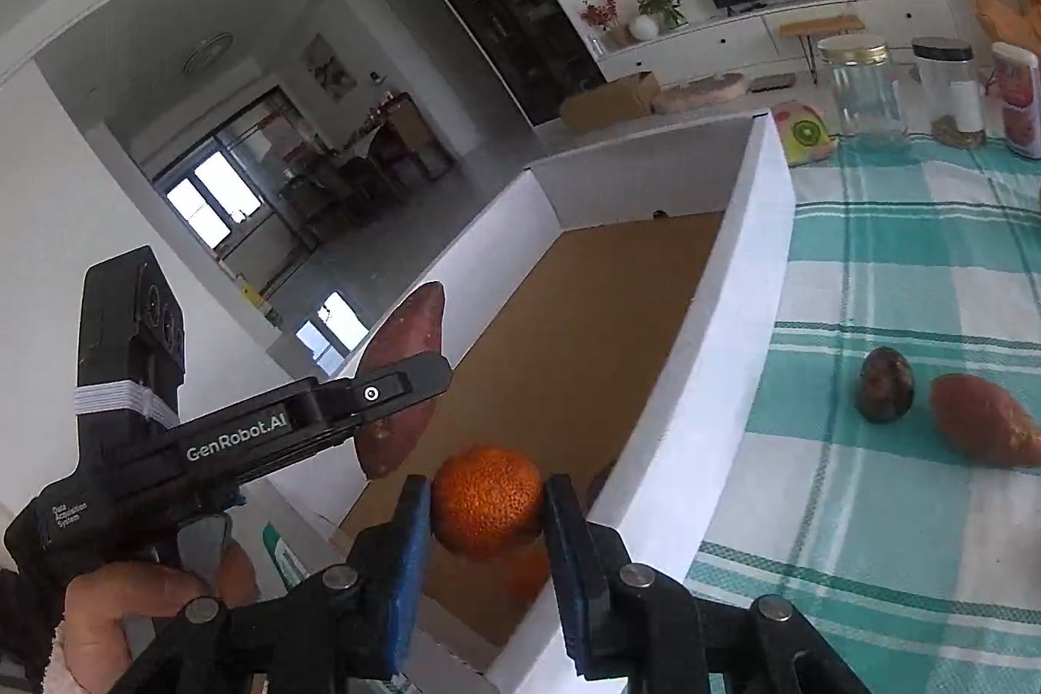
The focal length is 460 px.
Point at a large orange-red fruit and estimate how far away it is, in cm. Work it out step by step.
Position in the image: (488, 489)
Opposite edges: (485, 558), (487, 446)
Size in pixels = sqrt((487 - 485)**2 + (558 - 446)**2) = 112 px
True size ~ 3.0 cm
Depth = focal length * true size / size in pixels = 460 * 3.0 / 112 = 12.3 cm
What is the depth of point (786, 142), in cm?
39.1
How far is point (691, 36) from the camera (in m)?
1.985
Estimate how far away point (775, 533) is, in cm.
20.0
